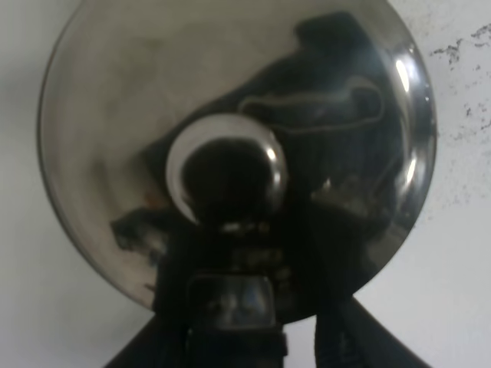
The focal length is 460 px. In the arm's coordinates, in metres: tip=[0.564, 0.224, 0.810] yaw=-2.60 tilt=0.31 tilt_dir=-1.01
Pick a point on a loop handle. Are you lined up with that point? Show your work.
Loop handle: at (227, 170)
Spot straight below the gripper: (261, 299)
Error right in the picture: about -0.008 m
Error up in the picture: about 0.035 m
Picture right, in the arm's axes = (cos(yaw), sin(yaw)) = (cos(-2.60), sin(-2.60)) = (-0.857, -0.516)
Picture up, in the arm's axes = (-sin(yaw), cos(yaw)) = (0.516, -0.857)
Move = error right * picture right + error up * picture up = -0.008 * (-0.857, -0.516) + 0.035 * (0.516, -0.857) = (0.025, -0.026) m
Target = tip + move = (0.564, 0.224) + (0.025, -0.026) = (0.589, 0.198) m
Distance to move = sqrt(0.025^2 + (-0.026)^2) = 0.036 m
Lined up (within 0.02 m)? 0.036 >= 0.02, so no
